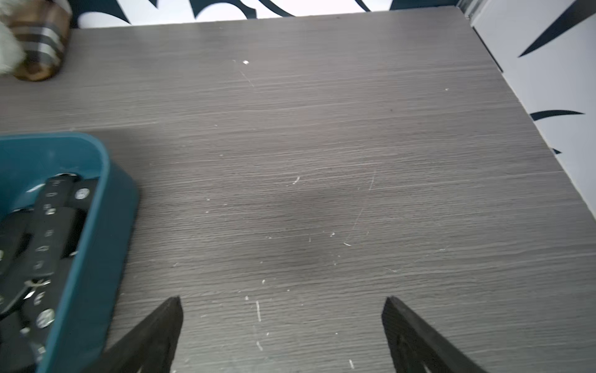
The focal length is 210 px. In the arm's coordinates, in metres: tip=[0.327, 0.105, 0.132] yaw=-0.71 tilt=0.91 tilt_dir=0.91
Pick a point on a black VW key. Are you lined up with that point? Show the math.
Black VW key: at (52, 244)
Spot straight below the gripper: (298, 300)
Gap right in the image ≈ -0.243 m
Gap up in the image ≈ 0.045 m
Image right, in the arm's axes = (cos(yaw), sin(yaw)) = (cos(-0.71), sin(-0.71)) = (0.758, -0.652)
Image up, in the arm's axes = (-sin(yaw), cos(yaw)) = (0.652, 0.758)
Move = gap right * image right + gap up * image up = -0.243 * (0.758, -0.652) + 0.045 * (0.652, 0.758) = (-0.155, 0.193) m
New position = tip + move = (0.327, 0.105) + (-0.155, 0.193) = (0.172, 0.298) m
Distance to move = sqrt((-0.155)^2 + 0.193^2) = 0.248 m
Lined up (within 0.02 m)? 0.248 >= 0.02, so no
